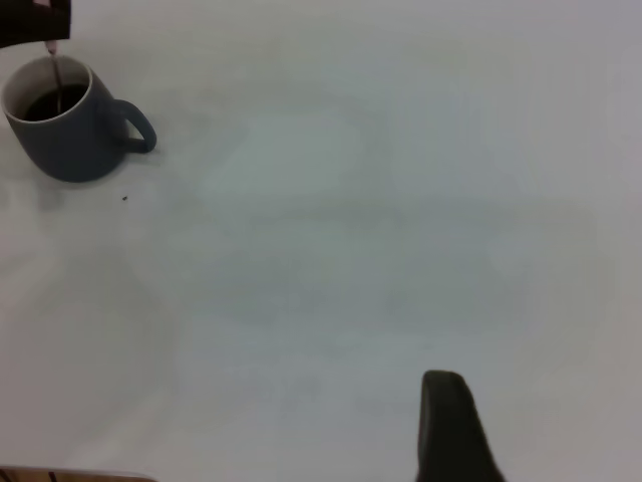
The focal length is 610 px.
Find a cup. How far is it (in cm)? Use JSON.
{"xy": [70, 141], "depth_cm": 53.6}
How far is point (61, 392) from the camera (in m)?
0.491
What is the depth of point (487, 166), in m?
0.586
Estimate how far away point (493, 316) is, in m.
0.508
